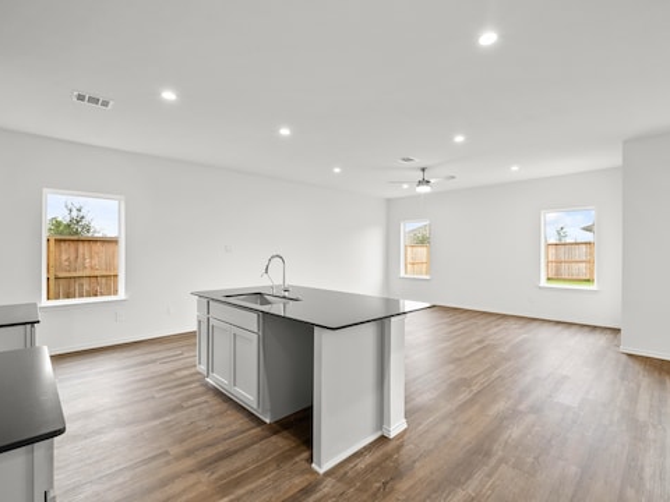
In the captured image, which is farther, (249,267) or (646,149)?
(249,267)

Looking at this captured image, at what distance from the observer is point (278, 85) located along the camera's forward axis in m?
2.90

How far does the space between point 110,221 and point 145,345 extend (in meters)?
1.75

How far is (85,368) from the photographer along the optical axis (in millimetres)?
3822

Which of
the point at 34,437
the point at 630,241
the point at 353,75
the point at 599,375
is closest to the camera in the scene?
the point at 34,437

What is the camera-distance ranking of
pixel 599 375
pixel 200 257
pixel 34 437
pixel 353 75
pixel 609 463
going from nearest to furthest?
pixel 34 437, pixel 609 463, pixel 353 75, pixel 599 375, pixel 200 257

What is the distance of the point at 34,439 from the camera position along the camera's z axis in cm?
88

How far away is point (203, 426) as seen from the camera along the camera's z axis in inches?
103

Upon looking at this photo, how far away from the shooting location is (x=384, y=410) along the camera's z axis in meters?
2.46

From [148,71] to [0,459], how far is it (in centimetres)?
269

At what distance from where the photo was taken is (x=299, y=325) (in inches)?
112

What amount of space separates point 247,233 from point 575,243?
5.81m

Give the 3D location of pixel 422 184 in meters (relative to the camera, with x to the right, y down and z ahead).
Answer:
(1.40, -1.06, 5.47)

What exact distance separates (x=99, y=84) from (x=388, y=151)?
3.21m

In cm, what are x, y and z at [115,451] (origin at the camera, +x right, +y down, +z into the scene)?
(-142, 130, 232)

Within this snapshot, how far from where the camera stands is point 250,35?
2.24m

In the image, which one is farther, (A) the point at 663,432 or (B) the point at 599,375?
(B) the point at 599,375

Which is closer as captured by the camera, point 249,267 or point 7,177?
point 7,177

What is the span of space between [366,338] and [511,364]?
2.43m

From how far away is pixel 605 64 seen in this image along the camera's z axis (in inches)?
96.8

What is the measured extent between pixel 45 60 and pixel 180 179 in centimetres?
279

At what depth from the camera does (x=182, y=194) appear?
537cm

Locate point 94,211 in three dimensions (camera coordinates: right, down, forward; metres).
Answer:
(-3.18, -0.53, 4.75)
